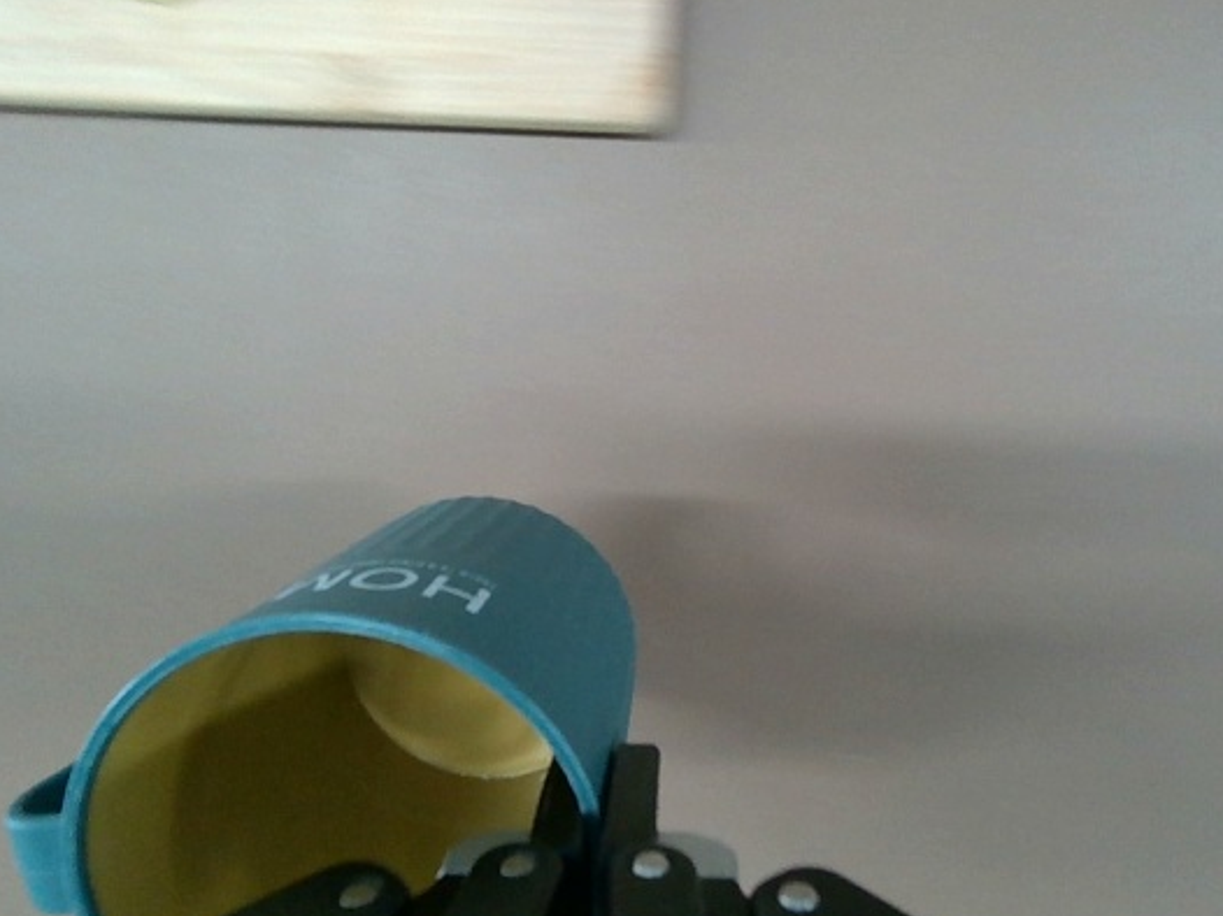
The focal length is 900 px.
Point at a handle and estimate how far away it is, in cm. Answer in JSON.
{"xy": [38, 826], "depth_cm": 13.8}
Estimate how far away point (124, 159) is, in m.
0.301
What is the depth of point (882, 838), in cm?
34.6
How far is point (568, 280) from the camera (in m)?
0.306
